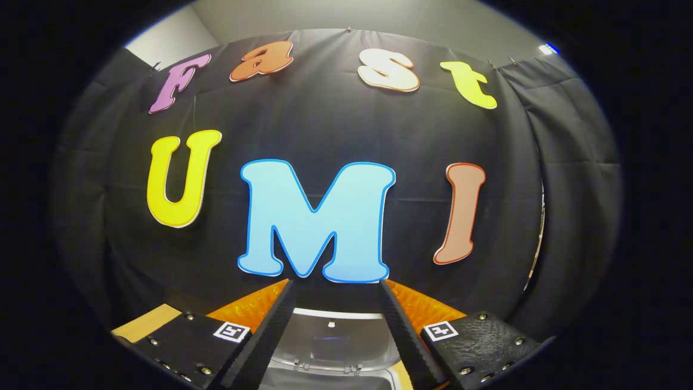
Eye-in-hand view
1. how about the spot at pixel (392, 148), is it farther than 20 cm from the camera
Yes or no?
Yes.
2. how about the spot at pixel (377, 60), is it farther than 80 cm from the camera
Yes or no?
No.
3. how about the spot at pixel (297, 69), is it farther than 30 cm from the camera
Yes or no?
Yes.
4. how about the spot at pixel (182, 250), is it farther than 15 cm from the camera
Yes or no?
Yes.
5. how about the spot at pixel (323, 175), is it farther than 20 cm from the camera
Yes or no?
Yes.
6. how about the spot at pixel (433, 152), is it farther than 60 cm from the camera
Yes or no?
No.
